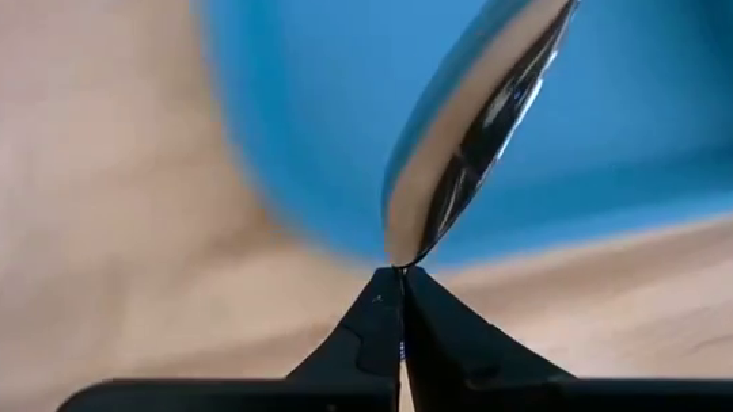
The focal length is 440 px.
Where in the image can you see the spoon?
(481, 113)

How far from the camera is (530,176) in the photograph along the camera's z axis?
17.9 cm

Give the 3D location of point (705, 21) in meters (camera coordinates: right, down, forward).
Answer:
(0.131, -0.071, 0.173)

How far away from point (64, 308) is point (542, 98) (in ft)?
0.63

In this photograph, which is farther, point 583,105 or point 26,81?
point 583,105

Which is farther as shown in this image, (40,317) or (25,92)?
(40,317)

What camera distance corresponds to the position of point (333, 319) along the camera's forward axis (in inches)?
7.10

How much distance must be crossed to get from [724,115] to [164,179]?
22.7 centimetres

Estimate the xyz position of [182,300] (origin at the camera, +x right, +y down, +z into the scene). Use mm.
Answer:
(-69, 36, 162)

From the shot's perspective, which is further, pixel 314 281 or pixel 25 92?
pixel 314 281

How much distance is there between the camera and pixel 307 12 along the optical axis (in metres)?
0.14

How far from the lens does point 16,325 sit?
15.1 cm

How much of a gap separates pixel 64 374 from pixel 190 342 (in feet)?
0.16

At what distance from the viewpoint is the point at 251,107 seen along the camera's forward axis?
0.15 meters

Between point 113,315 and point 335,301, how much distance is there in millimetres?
83

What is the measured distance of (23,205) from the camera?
139mm

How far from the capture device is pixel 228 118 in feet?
0.48

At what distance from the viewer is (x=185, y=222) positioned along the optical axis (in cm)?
15.4
